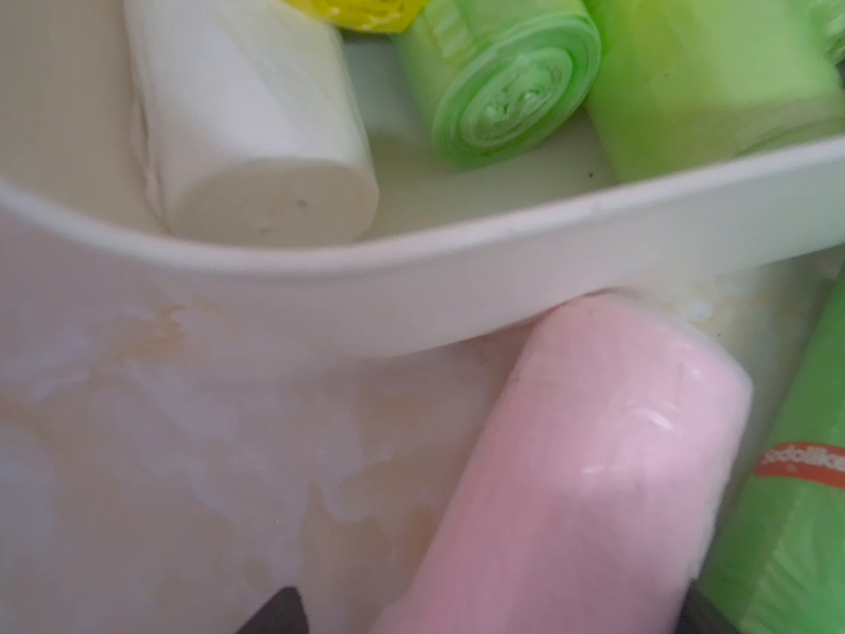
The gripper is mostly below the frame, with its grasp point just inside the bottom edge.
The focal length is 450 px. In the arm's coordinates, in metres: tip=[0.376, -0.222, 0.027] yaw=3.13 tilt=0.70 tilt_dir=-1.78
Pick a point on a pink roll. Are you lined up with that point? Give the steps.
Pink roll: pixel (551, 514)
Spot straight below the gripper: (486, 611)
Offset right in the picture ≈ 0.007 m
Offset up in the picture ≈ 0.021 m
Picture right, in the arm's axes = (cos(yaw), sin(yaw)) = (cos(3.13), sin(3.13)) = (-1.000, 0.012)
Picture up, in the arm's axes = (-sin(yaw), cos(yaw)) = (-0.012, -1.000)
Move = offset right × picture right + offset up × picture up = 0.007 × (-1.000, 0.012) + 0.021 × (-0.012, -1.000) = (-0.007, -0.021) m
New position = tip + move = (0.376, -0.222) + (-0.007, -0.021) = (0.369, -0.243) m
Distance to move = √((-0.007)² + (-0.021)²) = 0.022 m
Lined up (within 0.02 m)? 0.022 ≥ 0.02, so no
